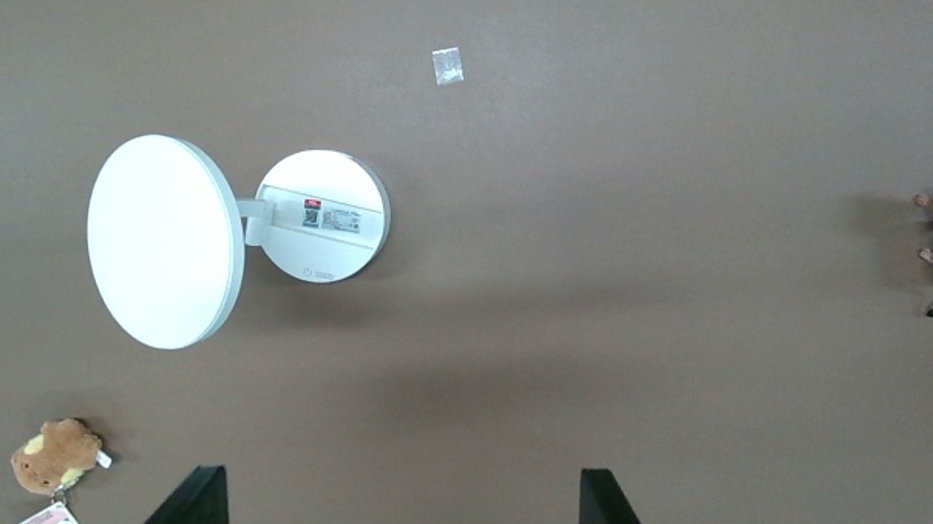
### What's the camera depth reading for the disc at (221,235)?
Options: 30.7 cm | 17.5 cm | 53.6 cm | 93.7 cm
30.7 cm

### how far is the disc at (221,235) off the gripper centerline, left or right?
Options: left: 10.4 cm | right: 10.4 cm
left: 10.4 cm

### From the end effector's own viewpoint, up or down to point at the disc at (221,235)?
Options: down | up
up

